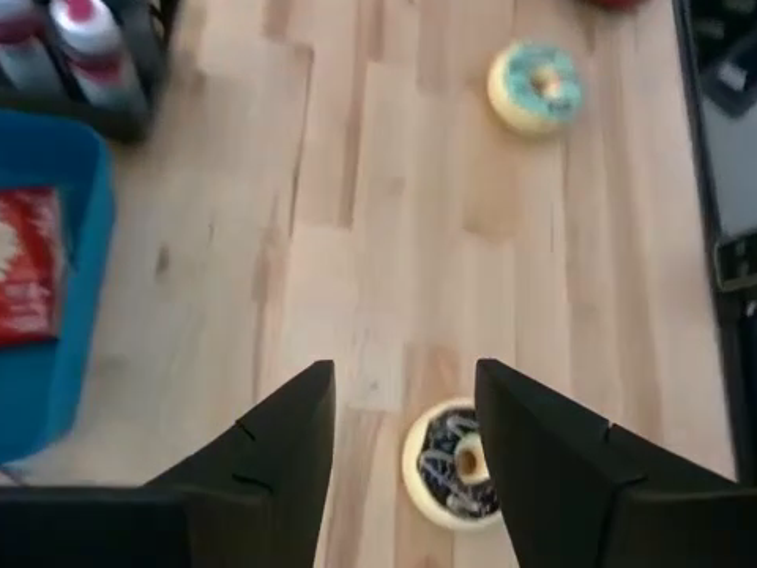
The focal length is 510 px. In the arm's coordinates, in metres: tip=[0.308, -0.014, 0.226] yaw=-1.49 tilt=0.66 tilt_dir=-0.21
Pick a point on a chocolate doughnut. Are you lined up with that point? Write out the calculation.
Chocolate doughnut: at (450, 463)
Where the gripper would land if lowered vertically: (300, 418)
Error right in the image ≈ 0.092 m
Error up in the image ≈ -0.029 m
Image right, in the arm's axes = (cos(yaw), sin(yaw)) = (cos(-1.49), sin(-1.49)) = (0.081, -0.997)
Image up, in the arm's axes = (-sin(yaw), cos(yaw)) = (0.997, 0.081)
Move = error right · image right + error up · image up = 0.092 · (0.081, -0.997) + (-0.029) · (0.997, 0.081) = (-0.021, -0.094) m
Goal = tip + move = (0.308, -0.014) + (-0.021, -0.094) = (0.287, -0.108) m
Distance to move = √((-0.021)² + (-0.094)²) = 0.096 m
Lined up (within 0.02 m)? 0.096 ≥ 0.02, so no
